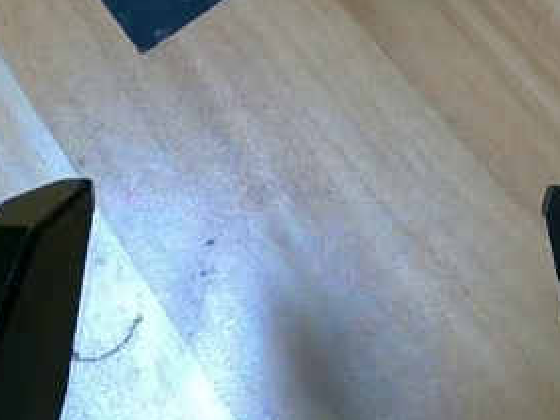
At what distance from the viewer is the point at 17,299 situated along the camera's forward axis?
91 mm

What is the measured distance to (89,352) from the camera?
0.627 feet

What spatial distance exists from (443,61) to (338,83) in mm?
26

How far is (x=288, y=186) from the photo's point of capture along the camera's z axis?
19.1 centimetres

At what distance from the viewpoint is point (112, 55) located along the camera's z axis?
8.23 inches

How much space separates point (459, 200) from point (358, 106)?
33 mm

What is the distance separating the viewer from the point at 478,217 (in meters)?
0.181

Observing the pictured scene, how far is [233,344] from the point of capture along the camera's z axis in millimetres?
185

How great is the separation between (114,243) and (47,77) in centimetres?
5.1

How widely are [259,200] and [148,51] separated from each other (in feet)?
0.170

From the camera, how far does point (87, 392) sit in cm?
18.9

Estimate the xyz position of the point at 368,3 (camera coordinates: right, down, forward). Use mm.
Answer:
(22, -52, 199)

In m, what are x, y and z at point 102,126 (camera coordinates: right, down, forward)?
(-0.046, -0.022, 0.205)

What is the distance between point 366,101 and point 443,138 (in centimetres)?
2.0

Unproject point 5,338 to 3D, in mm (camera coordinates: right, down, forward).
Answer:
(-30, 14, 86)

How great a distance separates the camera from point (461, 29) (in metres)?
0.193

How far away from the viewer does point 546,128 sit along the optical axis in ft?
0.599

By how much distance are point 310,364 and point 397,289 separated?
2.6cm
